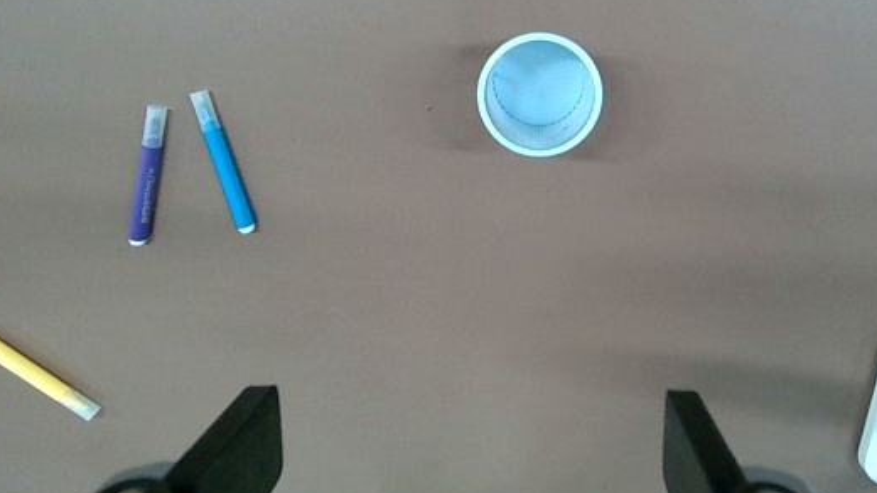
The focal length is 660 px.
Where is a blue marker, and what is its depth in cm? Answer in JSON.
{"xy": [203, 102], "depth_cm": 56.9}
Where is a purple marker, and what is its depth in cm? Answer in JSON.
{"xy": [150, 166], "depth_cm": 58.0}
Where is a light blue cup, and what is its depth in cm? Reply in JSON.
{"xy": [540, 81], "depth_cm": 55.8}
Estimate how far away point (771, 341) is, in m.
0.621
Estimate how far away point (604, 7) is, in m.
0.549
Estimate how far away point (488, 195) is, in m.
0.590
